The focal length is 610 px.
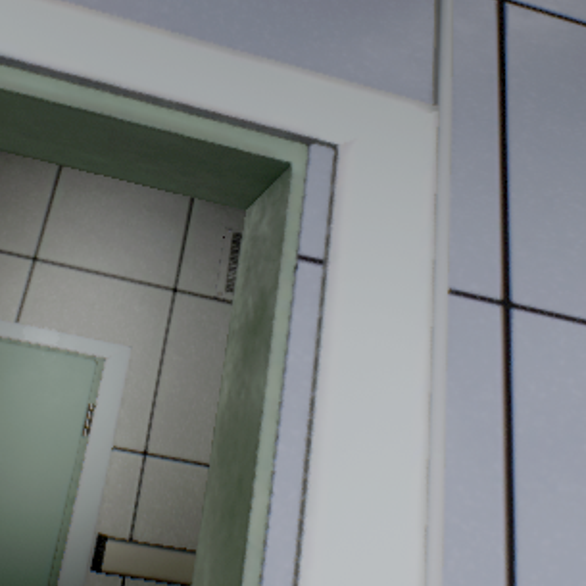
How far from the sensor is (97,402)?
11.9 feet

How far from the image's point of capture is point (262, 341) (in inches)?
30.4

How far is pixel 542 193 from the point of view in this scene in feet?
3.04

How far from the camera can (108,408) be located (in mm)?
3659

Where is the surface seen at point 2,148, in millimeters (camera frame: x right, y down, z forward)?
(-431, -213, 836)

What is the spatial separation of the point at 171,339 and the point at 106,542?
119 cm

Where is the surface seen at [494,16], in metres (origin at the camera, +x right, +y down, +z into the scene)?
(0.30, -0.43, 0.97)

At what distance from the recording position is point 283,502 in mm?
704

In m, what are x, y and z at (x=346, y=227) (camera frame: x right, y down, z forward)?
(0.06, -0.08, 0.78)

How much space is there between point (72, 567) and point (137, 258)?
5.88 feet

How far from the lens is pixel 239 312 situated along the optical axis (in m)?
0.90

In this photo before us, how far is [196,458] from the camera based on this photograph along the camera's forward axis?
3835mm

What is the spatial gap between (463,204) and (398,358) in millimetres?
243

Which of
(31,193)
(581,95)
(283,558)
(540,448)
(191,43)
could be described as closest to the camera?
(283,558)

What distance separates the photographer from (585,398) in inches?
34.5

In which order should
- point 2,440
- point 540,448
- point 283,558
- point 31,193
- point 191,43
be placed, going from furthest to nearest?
point 31,193
point 2,440
point 540,448
point 191,43
point 283,558

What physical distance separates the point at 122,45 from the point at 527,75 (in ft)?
2.00

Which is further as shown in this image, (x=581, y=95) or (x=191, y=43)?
(x=581, y=95)

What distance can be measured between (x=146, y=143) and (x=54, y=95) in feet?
0.45

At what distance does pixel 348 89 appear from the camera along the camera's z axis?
82 centimetres

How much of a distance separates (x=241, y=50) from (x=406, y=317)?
0.40 meters

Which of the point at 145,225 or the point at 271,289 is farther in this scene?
the point at 145,225

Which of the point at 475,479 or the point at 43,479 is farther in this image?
the point at 43,479
